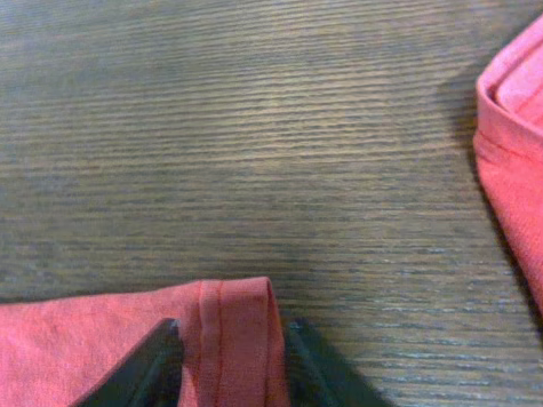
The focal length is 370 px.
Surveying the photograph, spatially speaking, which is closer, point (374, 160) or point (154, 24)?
point (374, 160)

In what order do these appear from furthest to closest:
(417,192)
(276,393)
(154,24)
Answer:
(154,24) → (417,192) → (276,393)

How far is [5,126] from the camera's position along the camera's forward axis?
131 millimetres

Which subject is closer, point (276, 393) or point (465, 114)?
point (276, 393)

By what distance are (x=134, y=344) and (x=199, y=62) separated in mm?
99

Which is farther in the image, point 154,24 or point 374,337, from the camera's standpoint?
point 154,24

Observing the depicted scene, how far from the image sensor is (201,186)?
0.393ft

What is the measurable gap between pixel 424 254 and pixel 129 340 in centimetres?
8.7

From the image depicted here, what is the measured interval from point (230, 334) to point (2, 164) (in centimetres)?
10.4

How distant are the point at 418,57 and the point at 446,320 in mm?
86

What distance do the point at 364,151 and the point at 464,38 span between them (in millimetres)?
56

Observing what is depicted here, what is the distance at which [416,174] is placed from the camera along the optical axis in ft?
0.389

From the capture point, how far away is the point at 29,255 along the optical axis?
0.375ft

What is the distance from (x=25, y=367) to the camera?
0.101m

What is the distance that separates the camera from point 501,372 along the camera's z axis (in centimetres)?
10.1

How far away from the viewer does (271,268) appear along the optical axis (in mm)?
111

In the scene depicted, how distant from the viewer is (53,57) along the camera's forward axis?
14.0 centimetres

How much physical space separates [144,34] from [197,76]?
0.102ft

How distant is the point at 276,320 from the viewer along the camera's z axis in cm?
10.1

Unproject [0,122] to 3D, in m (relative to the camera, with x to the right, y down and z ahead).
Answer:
(-0.104, -0.031, 0.132)

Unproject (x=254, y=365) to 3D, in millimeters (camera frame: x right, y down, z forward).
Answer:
(-5, 42, 96)

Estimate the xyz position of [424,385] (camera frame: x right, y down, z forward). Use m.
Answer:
(0.039, 0.047, 0.100)

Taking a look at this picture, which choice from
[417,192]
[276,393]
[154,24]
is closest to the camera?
[276,393]
